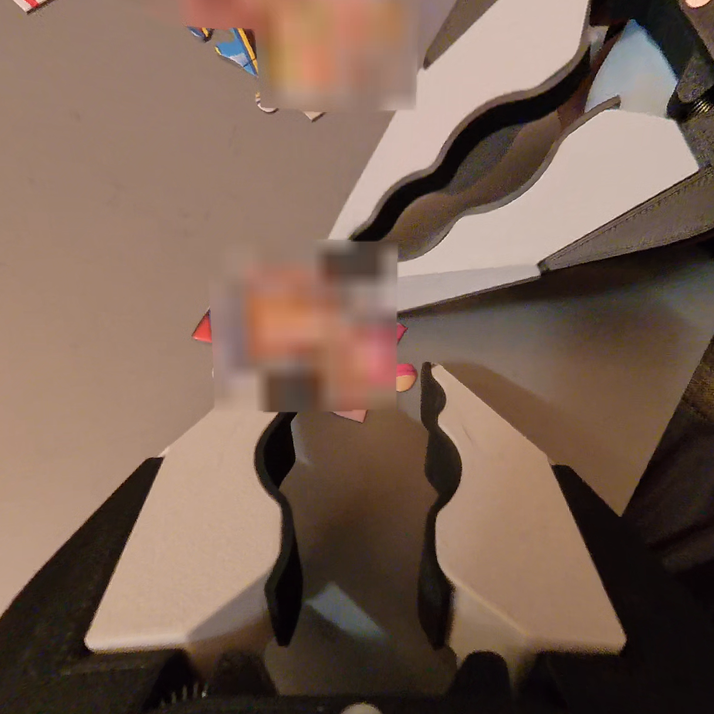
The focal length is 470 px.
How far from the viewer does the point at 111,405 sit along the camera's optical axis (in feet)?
0.471

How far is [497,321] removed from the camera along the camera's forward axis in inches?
7.10

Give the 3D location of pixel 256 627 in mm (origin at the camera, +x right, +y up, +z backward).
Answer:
(-14, -39, -64)

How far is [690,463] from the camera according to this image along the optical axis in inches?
9.80

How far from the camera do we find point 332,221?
183 mm

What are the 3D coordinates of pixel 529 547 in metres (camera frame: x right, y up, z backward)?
(0.028, -0.031, -0.072)

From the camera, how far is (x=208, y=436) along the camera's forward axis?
10.0cm

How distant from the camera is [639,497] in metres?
0.239

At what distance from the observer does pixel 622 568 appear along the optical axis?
0.068 m

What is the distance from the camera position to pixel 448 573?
0.068 meters

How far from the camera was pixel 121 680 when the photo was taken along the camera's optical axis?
0.179ft

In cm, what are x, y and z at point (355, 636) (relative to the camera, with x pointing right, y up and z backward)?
(0.0, -8.3, -13.0)
